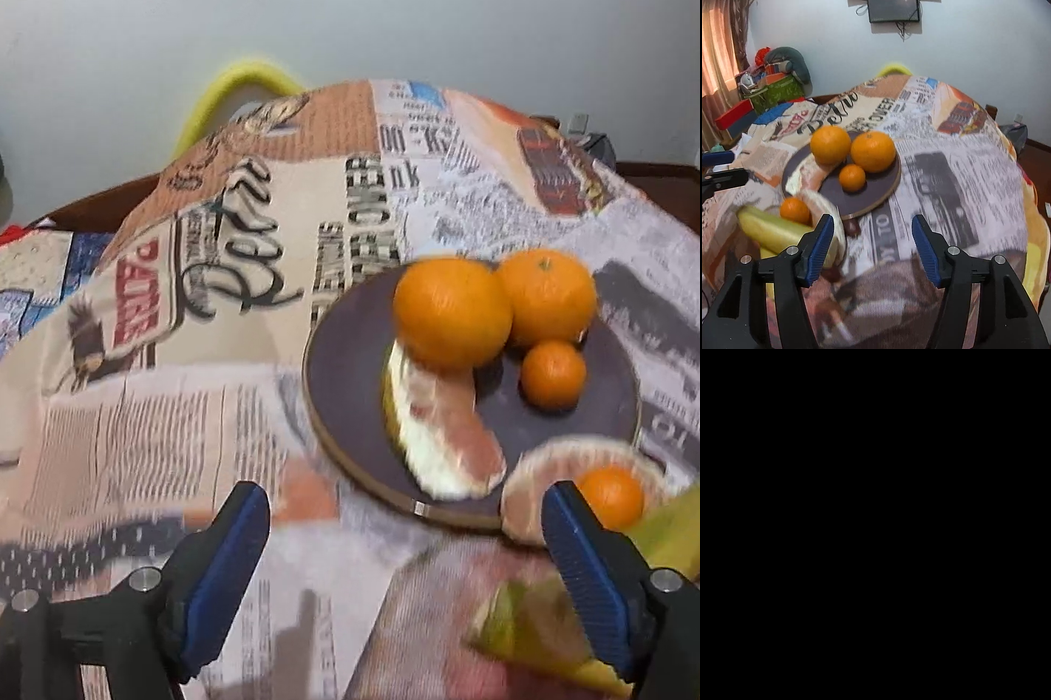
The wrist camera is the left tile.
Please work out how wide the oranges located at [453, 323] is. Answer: Approximately 62 mm.
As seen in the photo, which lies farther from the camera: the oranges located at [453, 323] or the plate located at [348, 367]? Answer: The plate.
